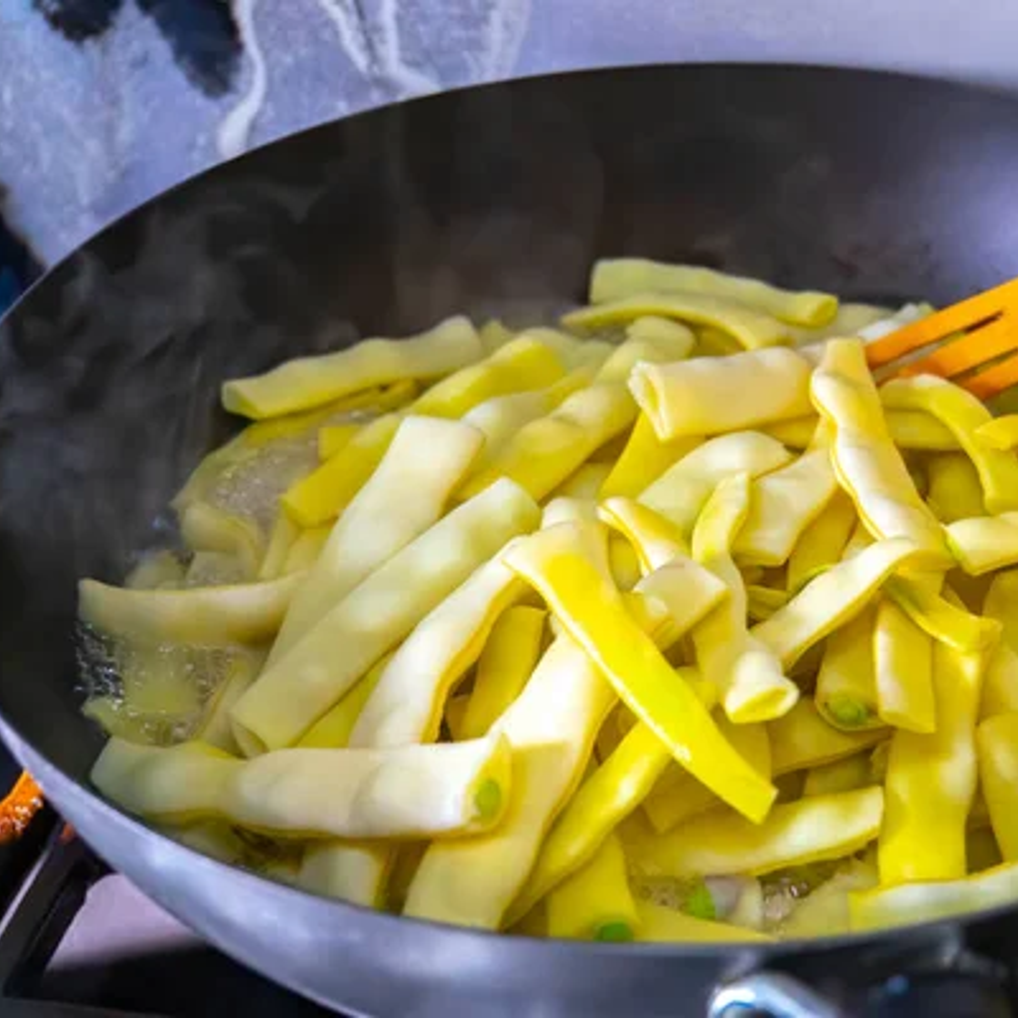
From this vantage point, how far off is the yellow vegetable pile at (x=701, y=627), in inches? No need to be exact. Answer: 16 inches.
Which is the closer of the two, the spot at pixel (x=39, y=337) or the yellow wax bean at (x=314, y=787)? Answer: The yellow wax bean at (x=314, y=787).
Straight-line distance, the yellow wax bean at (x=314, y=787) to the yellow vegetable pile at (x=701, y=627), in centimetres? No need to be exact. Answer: 8 centimetres.
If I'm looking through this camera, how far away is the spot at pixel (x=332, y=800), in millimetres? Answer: 374 millimetres.
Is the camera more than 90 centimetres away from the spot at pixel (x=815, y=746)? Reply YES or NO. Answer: NO.
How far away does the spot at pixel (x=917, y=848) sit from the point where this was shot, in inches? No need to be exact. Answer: 15 inches.
